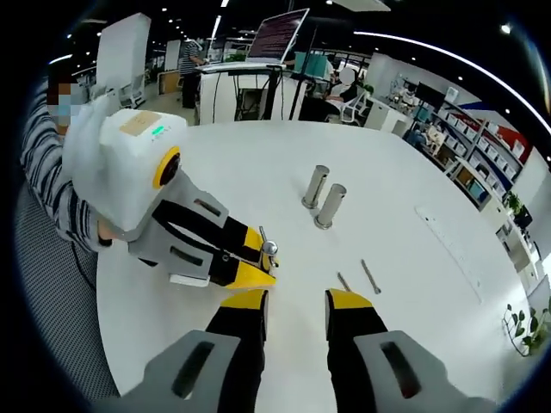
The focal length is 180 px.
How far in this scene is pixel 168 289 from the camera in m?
0.15

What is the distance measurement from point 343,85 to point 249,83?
1.29 m

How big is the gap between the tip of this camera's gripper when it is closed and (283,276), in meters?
0.06

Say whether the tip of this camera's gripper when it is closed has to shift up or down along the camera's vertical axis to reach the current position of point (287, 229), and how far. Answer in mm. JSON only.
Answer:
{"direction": "up", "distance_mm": 37}

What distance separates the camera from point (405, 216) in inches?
12.29

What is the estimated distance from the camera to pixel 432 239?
0.28 metres

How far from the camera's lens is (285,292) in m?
0.18

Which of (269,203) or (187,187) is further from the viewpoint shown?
(269,203)

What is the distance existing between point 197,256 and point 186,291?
68 millimetres

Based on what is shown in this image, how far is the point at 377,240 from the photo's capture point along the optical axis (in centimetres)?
25.2

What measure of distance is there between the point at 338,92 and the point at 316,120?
1.803ft

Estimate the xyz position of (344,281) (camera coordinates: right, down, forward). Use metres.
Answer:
(0.067, 0.083, 0.194)

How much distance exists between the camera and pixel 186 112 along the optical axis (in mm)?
2391

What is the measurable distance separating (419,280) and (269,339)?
0.755 feet

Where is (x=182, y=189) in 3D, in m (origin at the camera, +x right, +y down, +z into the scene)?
(-0.088, -0.017, 0.134)

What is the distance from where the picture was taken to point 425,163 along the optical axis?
0.65 meters

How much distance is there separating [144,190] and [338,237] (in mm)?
227

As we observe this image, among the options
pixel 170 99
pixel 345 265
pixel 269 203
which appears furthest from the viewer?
pixel 170 99

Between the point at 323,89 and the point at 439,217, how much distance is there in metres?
2.40

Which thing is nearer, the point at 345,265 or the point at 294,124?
the point at 345,265

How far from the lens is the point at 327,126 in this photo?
0.58 meters

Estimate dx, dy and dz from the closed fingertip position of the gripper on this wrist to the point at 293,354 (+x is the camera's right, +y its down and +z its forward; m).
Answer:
(0.002, 0.072, 0.005)

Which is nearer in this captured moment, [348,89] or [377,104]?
[348,89]

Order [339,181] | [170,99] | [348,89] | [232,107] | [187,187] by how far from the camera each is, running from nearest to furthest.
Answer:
1. [187,187]
2. [339,181]
3. [232,107]
4. [348,89]
5. [170,99]

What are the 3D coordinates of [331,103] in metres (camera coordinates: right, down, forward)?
(0.568, -1.355, 1.982)

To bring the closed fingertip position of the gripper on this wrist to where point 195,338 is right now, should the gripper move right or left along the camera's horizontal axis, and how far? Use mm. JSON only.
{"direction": "left", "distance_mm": 41}

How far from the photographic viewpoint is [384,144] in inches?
23.95
